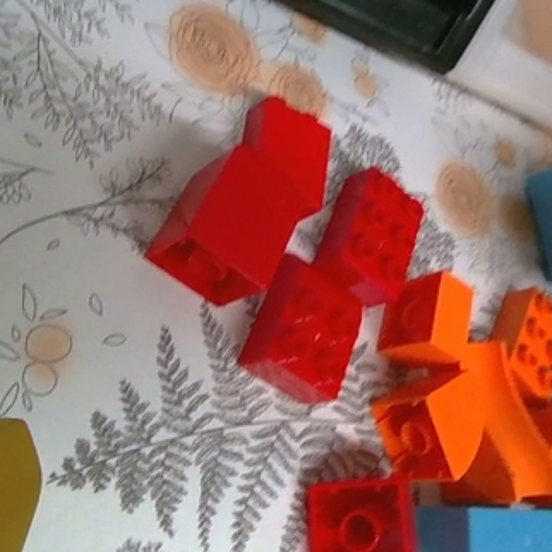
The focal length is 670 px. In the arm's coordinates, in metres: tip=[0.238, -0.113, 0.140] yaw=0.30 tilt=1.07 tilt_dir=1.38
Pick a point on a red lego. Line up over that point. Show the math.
Red lego: pixel (360, 520)
Where the gripper would land: (59, 478)
Offset right in the picture ≈ 0.096 m
Offset up in the picture ≈ -0.012 m
Picture right, in the arm's axes = (cos(yaw), sin(yaw)) = (cos(0.30), sin(0.30)) = (0.955, 0.296)
Picture up, in the arm's axes = (-sin(yaw), cos(yaw)) = (-0.296, 0.955)
Move = offset right · picture right + offset up · picture up = 0.096 · (0.955, 0.296) + (-0.012) · (-0.296, 0.955) = (0.095, 0.017) m
Goal = tip + move = (0.238, -0.113) + (0.095, 0.017) = (0.333, -0.096) m
Distance to move = √(0.095² + 0.017²) = 0.097 m
Lined up already (within 0.02 m)? 0.097 ≥ 0.02, so no
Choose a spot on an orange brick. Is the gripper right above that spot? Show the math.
Orange brick: pixel (426, 326)
Where the gripper would land: (59, 478)
Offset right in the picture ≈ 0.119 m
Offset up in the picture ≈ 0.055 m
Picture right, in the arm's axes = (cos(yaw), sin(yaw)) = (cos(0.30), sin(0.30)) = (0.955, 0.296)
Picture up, in the arm's axes = (-sin(yaw), cos(yaw)) = (-0.296, 0.955)
Move = offset right · picture right + offset up · picture up = 0.119 · (0.955, 0.296) + 0.055 · (-0.296, 0.955) = (0.097, 0.088) m
Goal = tip + move = (0.238, -0.113) + (0.097, 0.088) = (0.335, -0.025) m
Distance to move = √(0.097² + 0.088²) = 0.131 m
Lined up (within 0.02 m)? 0.131 ≥ 0.02, so no
